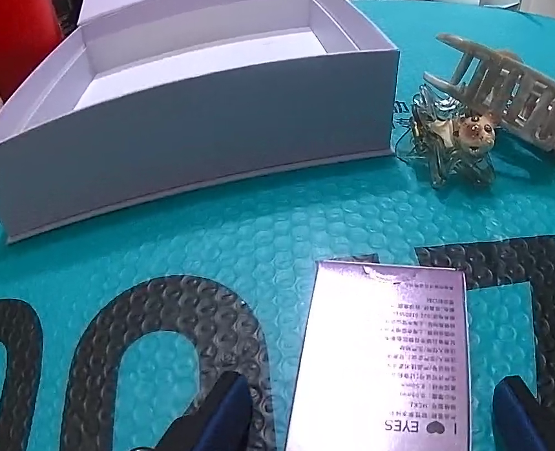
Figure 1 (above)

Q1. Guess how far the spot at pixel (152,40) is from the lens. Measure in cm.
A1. Looks like 33.3 centimeters.

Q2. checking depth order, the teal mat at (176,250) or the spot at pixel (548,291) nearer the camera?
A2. The spot at pixel (548,291) is in front.

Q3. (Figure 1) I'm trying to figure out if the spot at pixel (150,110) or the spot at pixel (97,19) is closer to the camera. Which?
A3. The spot at pixel (150,110) is closest.

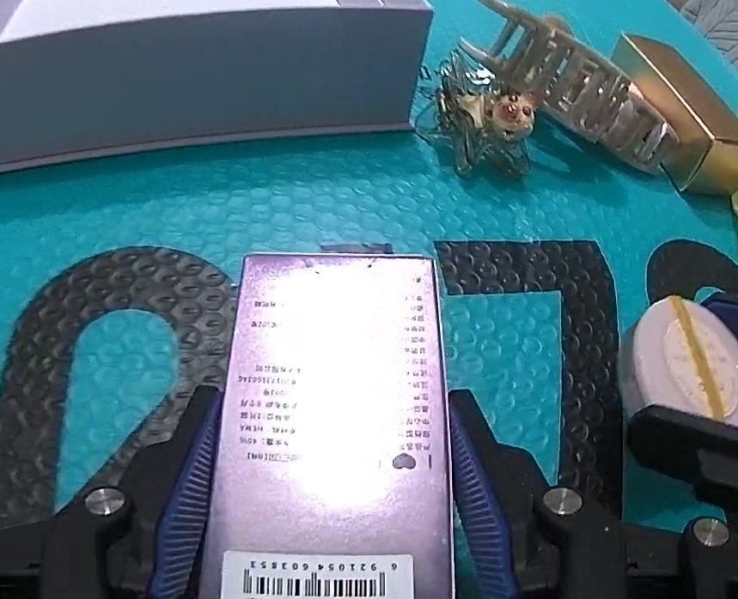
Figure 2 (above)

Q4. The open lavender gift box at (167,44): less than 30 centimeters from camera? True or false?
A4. true

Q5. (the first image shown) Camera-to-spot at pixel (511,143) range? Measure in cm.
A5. Maybe 19.6 centimeters.

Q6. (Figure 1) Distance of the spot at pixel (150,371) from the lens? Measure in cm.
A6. The camera is 13.0 centimeters from the spot at pixel (150,371).

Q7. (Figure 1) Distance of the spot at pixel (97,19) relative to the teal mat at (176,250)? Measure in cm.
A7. It's about 27.9 centimeters.

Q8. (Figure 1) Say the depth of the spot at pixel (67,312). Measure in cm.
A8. It's about 15.4 centimeters away.

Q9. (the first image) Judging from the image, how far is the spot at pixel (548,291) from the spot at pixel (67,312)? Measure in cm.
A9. Best guess: 20.1 centimeters.

